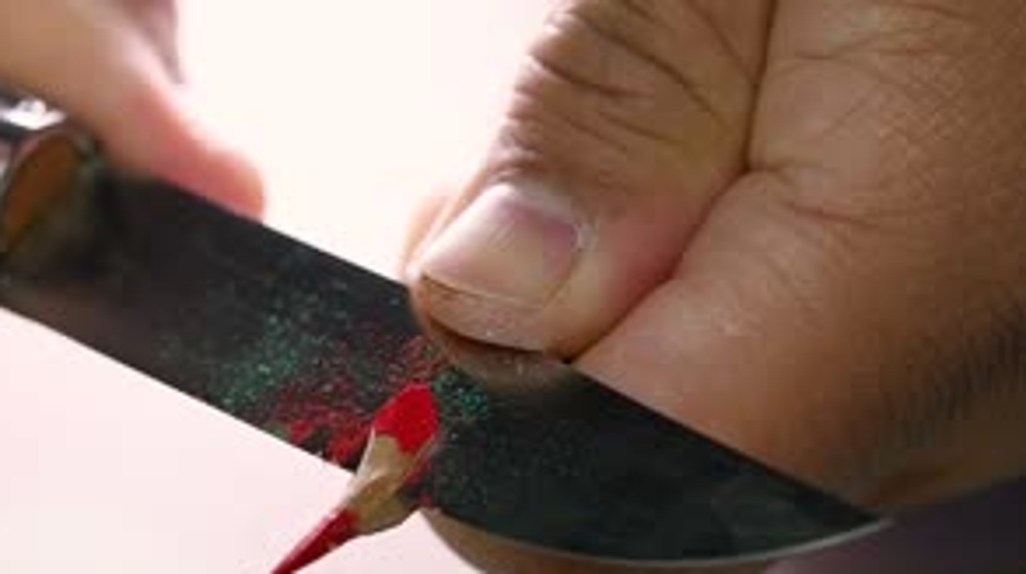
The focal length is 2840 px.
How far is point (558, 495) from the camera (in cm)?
21.6
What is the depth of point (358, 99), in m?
0.310
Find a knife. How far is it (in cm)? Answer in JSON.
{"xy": [351, 362], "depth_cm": 22.5}
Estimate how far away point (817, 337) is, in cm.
22.7
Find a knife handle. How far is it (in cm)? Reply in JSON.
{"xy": [12, 162], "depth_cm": 24.9}
